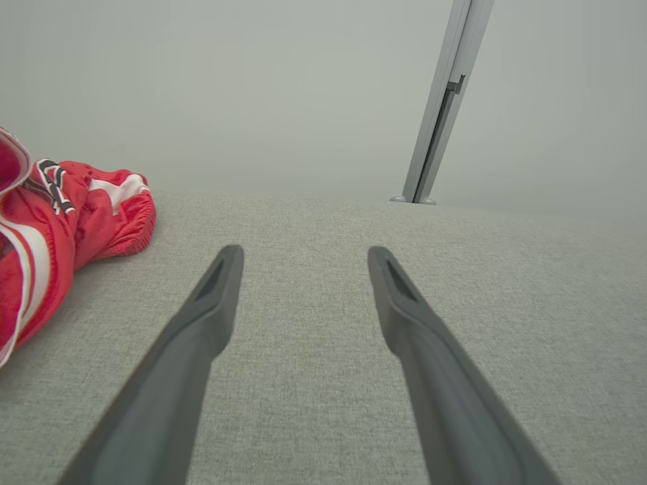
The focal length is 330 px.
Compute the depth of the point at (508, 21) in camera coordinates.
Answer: roughly 57.0 cm
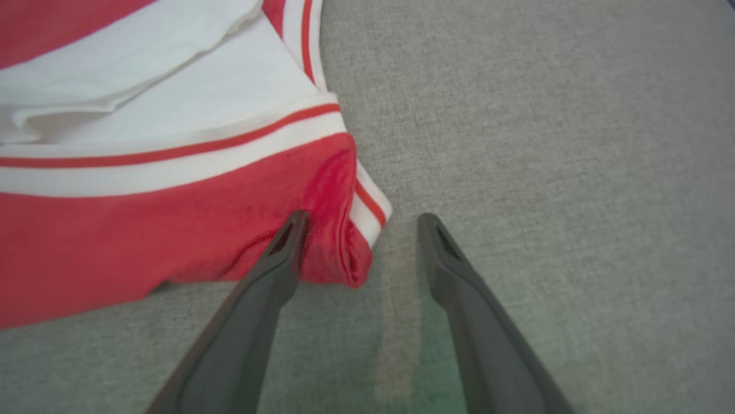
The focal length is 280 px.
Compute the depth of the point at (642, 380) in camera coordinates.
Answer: roughly 9.4 cm
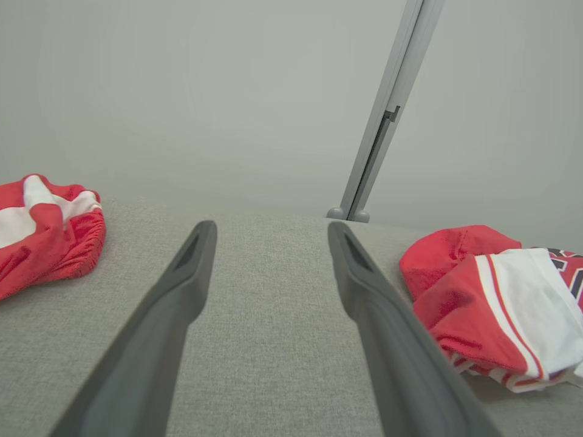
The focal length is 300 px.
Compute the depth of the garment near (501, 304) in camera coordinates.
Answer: roughly 22.3 cm
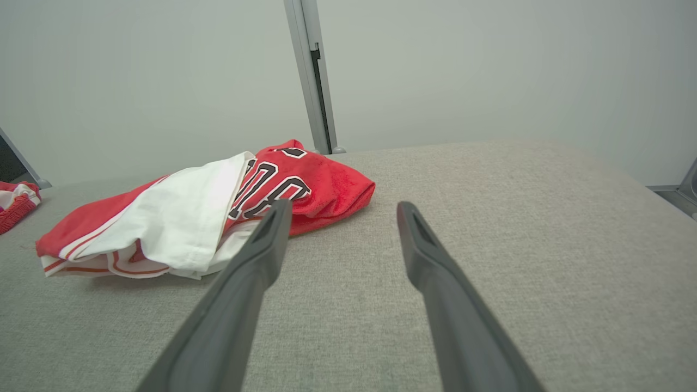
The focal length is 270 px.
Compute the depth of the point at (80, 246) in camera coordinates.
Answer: roughly 19.2 cm
